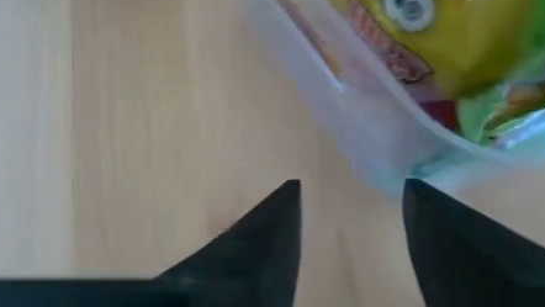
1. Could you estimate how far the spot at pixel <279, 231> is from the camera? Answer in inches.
3.0
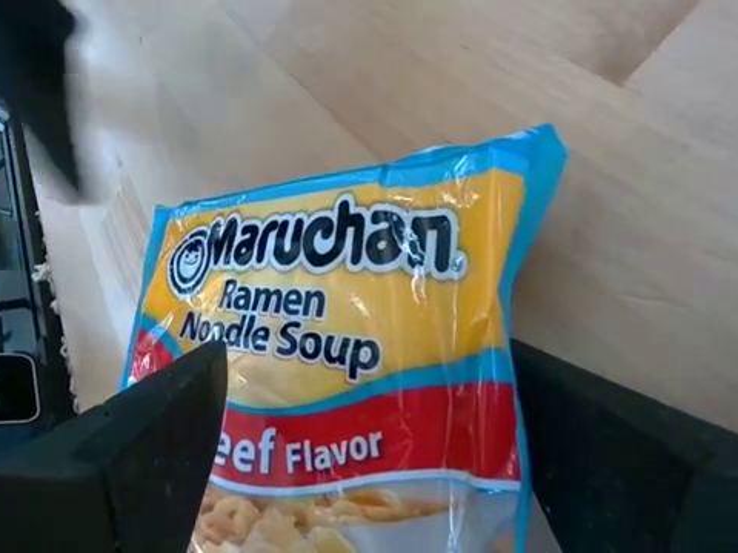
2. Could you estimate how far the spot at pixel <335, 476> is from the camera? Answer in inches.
3.6
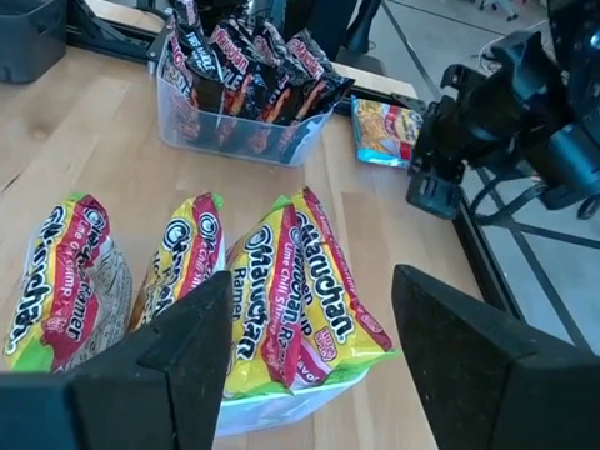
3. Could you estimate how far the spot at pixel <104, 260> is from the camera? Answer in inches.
9.0
